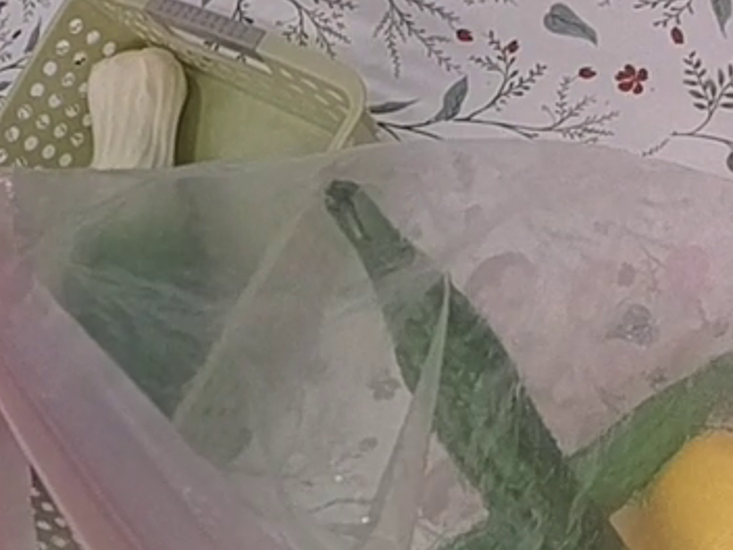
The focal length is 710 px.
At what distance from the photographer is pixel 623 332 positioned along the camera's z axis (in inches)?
11.00

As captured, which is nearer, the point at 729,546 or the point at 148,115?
the point at 729,546

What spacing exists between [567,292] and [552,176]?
2.47 inches

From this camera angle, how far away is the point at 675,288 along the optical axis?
0.28 metres

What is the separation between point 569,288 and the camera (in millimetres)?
288

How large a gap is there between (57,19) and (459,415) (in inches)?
12.01

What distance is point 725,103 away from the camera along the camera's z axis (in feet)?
1.05

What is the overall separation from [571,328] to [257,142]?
207 millimetres

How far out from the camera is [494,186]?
31.6 centimetres

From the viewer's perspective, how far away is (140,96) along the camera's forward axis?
0.37 metres

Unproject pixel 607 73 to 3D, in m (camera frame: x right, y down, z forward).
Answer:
(0.124, -0.102, 0.341)

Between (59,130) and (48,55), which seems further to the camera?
(59,130)

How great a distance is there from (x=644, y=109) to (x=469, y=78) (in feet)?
0.30

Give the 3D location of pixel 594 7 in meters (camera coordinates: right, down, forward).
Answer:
(0.124, -0.142, 0.350)

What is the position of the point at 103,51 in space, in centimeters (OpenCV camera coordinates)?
(-15.7, -13.9, 39.9)

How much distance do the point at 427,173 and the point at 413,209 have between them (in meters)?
0.02

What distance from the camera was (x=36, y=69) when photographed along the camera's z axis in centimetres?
36.5

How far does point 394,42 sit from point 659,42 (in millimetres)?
144

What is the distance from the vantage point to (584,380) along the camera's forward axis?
27.3 cm

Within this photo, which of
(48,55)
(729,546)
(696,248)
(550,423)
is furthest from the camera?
(48,55)

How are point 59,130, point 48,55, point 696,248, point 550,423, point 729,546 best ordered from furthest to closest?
point 59,130 > point 48,55 > point 696,248 > point 550,423 > point 729,546

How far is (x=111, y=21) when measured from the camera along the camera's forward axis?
15.21 inches
